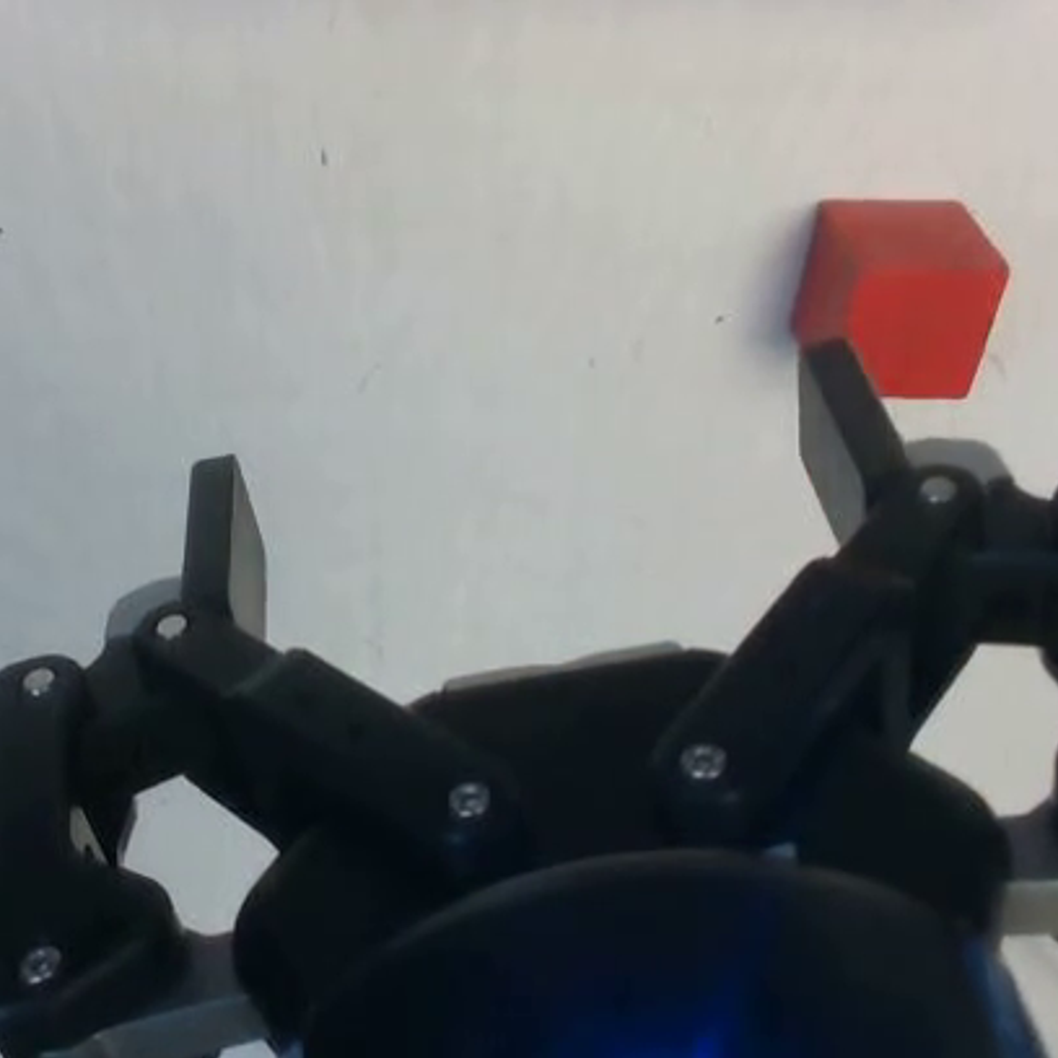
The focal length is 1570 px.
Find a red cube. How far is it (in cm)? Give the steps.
Pixel: (903, 278)
Edge pixels: (803, 271), (995, 316)
Size in pixels = √((995 − 803)² + (316 − 271)²) = 197 px
Actual size ≈ 6.5 cm
Depth = focal length × actual size / size in pixels = 1570 × 6.5 / 197 = 51.8 cm
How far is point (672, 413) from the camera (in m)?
0.591
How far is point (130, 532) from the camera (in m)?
0.623
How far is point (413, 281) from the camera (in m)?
0.554
